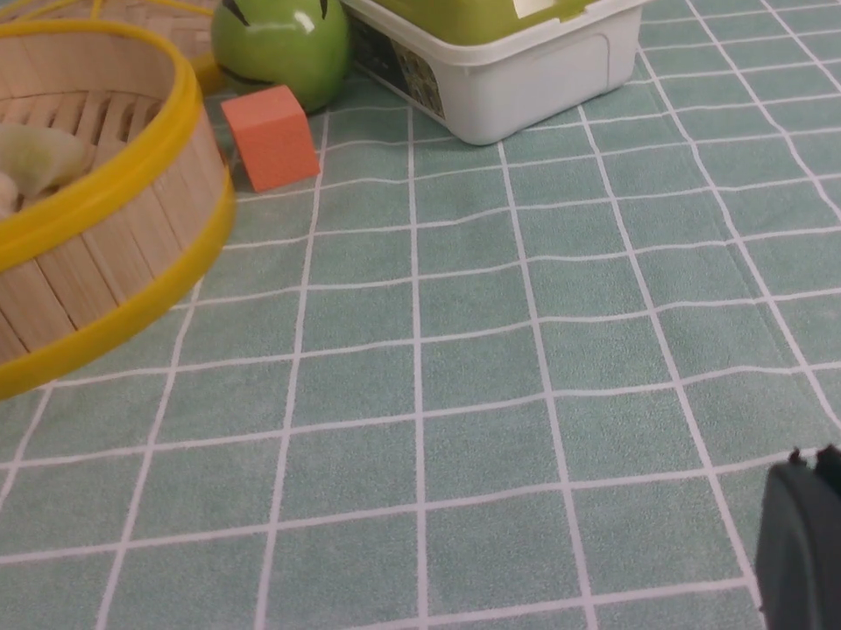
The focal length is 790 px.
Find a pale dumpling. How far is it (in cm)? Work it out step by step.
Position in the image: (45, 158)
Endpoints: (24, 195), (34, 127)
Apparent size = sqrt((34 - 24)**2 + (195 - 127)**2) = 69 px
Physical size ~ 3.1 cm
Depth = focal length * physical size / apparent size = 790 * 3.1 / 69 = 35.5 cm
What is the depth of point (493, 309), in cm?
32.4
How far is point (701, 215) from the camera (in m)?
0.359
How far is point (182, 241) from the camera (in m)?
0.342
